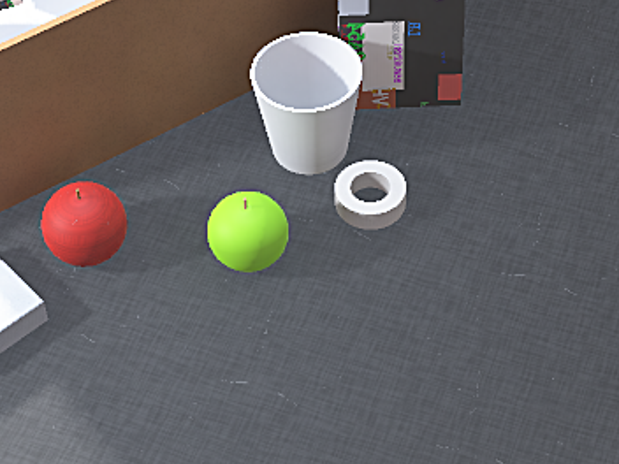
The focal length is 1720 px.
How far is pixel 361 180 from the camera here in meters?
1.395

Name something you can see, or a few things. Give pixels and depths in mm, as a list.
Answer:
- cup (308, 85): 1425 mm

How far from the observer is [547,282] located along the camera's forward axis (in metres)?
1.339

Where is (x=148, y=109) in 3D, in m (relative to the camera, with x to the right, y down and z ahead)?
(-0.133, -0.101, 1.419)

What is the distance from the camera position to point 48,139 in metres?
1.374

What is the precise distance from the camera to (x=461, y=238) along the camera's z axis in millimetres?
1368

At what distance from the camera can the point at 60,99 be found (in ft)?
4.432

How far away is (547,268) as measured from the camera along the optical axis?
1347 millimetres

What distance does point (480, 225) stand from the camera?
4.512 ft

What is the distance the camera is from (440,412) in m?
1.267
